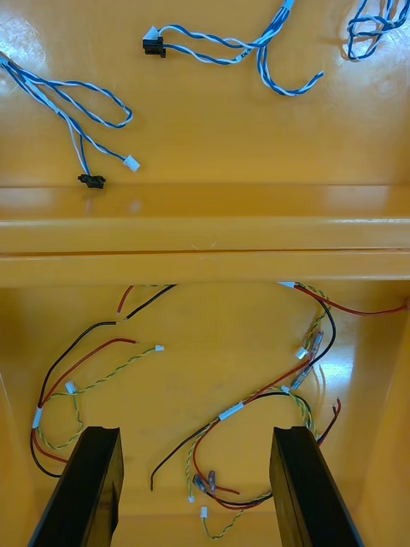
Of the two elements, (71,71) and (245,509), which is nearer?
(71,71)

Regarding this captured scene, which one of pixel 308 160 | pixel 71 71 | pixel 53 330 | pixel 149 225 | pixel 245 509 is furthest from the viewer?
pixel 245 509

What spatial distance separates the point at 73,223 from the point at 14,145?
8.4 cm

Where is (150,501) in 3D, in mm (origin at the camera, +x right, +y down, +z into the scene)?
(-44, 211, 309)

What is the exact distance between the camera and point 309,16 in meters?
0.169

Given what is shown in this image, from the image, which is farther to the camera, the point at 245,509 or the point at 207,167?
the point at 245,509

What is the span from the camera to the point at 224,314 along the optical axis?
236 mm

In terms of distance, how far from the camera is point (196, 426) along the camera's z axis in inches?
10.83

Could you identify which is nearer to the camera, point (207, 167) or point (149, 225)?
point (149, 225)

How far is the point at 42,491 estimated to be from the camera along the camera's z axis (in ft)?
0.983

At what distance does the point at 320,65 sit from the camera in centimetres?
17.8

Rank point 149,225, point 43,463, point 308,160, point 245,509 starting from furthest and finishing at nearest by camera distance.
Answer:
point 245,509 > point 43,463 > point 308,160 > point 149,225

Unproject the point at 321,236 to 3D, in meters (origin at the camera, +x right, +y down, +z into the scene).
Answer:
(0.055, -0.016, 0.149)

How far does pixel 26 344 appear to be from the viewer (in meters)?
0.240

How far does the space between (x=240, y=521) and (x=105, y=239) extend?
0.310m

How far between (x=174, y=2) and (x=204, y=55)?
27 mm

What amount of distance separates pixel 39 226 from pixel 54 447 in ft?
0.717

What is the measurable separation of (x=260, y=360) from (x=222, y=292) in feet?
0.211

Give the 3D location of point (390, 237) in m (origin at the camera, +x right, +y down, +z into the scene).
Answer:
(0.087, -0.016, 0.150)

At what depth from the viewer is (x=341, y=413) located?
275 mm

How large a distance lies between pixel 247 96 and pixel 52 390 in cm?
24.1

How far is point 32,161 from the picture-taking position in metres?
0.192

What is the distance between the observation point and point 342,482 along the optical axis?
30.9 centimetres
